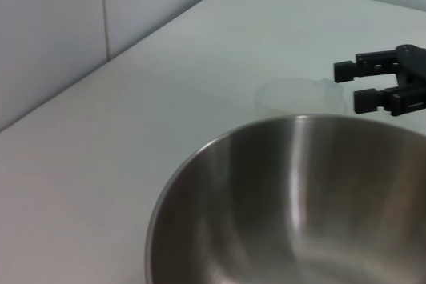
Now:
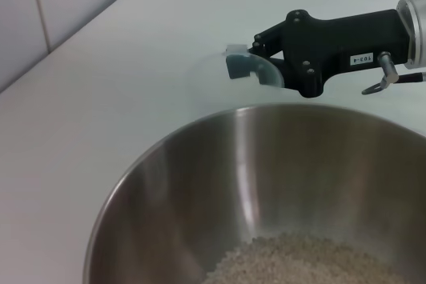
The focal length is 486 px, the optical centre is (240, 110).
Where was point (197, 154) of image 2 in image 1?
[255, 152]
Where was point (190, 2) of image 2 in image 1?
[242, 27]
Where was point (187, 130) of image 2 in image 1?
[250, 127]
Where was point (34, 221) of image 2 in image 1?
[89, 206]
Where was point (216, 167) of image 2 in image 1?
[271, 168]
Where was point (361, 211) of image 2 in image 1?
[409, 228]
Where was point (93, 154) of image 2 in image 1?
[147, 153]
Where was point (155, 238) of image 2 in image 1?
[211, 226]
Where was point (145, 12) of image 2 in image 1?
[199, 32]
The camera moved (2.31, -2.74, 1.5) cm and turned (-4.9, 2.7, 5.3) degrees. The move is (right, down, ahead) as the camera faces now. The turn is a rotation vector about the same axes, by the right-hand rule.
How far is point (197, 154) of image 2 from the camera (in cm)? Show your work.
In image 1: (255, 152)
Lens distortion: small
Without the rotation = (255, 152) rotated by (4.9, -2.7, -5.3) degrees = (234, 110)
Shift in y = 110 - 154 = -44 px
Pixels from centre = 110 - 110 = 0 px
Depth = (focal length * move down - pixels from centre * move ahead) / shift = (486 * (-2.74) - 0 * 1.5) / (-44) = (-1331.64 - 0) / (-44) = -1331.64 / (-44) = 30.3 cm
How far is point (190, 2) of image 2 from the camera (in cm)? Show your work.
In image 1: (242, 27)
Lens distortion: small
Without the rotation = (242, 27) rotated by (4.9, -2.7, -5.3) degrees = (209, -15)
Shift in x = 209 - 190 = 19 px
Pixels from centre = 209 - 240 = -31 px
Depth = (focal length * move right - pixels from centre * move ahead) / shift = (486 * 2.31 - (-31) * 1.5) / 19 = (1122.66 - (-46.5)) / 19 = 1169.16 / 19 = 61.5 cm
